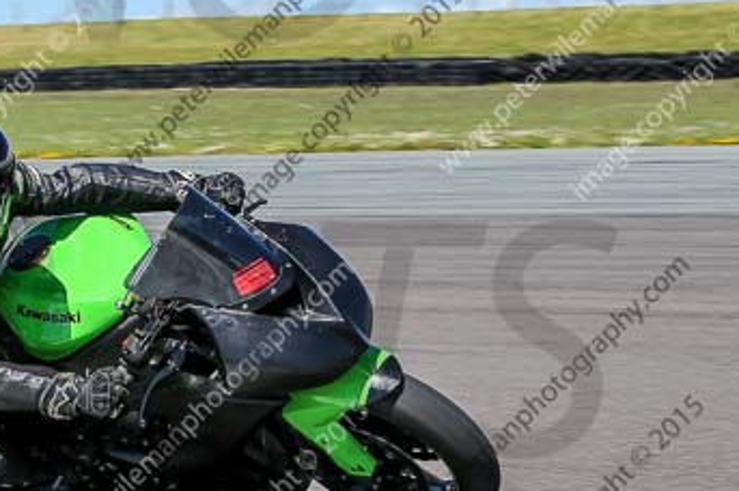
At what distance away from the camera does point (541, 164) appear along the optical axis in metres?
39.5

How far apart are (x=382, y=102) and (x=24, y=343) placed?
48.3m

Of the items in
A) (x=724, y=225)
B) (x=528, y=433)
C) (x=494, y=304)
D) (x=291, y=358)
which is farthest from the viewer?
(x=724, y=225)

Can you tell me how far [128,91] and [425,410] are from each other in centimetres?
5790

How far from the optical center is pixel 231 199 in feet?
45.5

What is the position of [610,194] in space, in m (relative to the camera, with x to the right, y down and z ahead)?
(2.10, -0.44, 34.65)

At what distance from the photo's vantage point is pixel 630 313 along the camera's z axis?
22360 mm

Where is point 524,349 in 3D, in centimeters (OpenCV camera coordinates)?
(80, 54, 2054)

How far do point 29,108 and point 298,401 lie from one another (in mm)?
54556

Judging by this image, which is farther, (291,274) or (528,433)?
(528,433)

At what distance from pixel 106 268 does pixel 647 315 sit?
906cm

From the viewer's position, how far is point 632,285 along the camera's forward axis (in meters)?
24.3

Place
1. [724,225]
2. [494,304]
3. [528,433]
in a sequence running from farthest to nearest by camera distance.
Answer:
[724,225], [494,304], [528,433]

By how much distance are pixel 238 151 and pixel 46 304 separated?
33462 mm

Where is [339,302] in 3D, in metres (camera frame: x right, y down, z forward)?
(-0.10, 0.19, 13.05)

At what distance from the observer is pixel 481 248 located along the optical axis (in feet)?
93.9

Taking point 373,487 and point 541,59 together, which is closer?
point 373,487

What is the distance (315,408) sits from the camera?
12.7 m

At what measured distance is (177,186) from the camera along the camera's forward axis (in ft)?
47.7

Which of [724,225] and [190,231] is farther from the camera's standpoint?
[724,225]

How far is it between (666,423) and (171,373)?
4.40 meters

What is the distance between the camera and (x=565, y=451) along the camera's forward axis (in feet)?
52.2

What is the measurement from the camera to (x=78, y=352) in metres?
13.4
